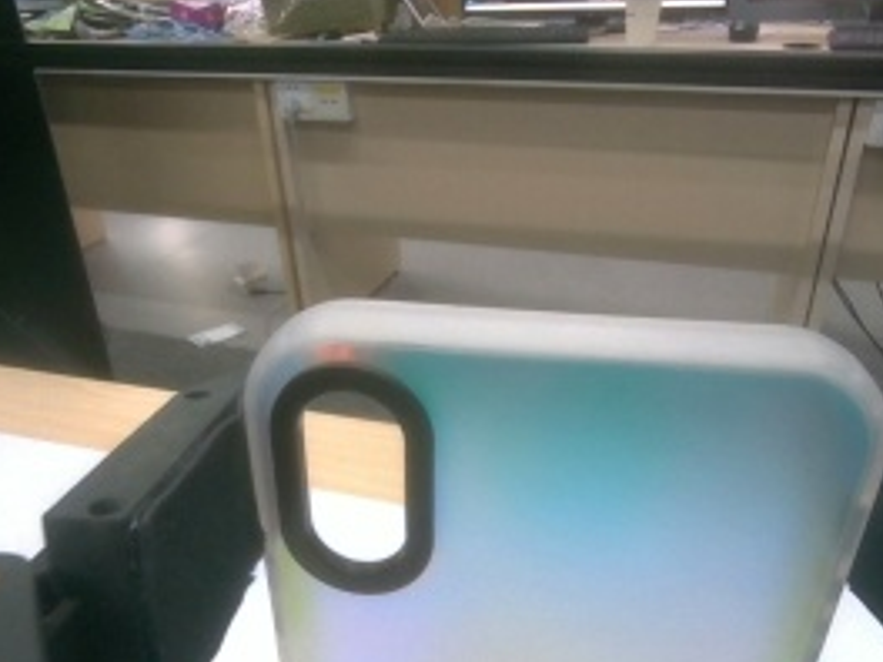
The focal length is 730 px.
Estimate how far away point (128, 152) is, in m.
1.778
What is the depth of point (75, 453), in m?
0.447
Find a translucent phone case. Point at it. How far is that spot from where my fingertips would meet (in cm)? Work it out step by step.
Where the fingertips would meet: at (532, 404), depth ≈ 11.2 cm
Translucent phone case: at (570, 546), depth ≈ 7.7 cm
Ahead = object depth - fingertip depth = 7.7 - 11.2 = -3.5 cm
Right of the fingertips ≈ 0.1 cm
Down from the fingertips ≈ 1.3 cm
Total distance = √(ahead² + right² + down²) = √((-3.5)² + 0.1² + 1.3²) = 3.7 cm
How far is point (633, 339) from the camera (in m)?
0.068
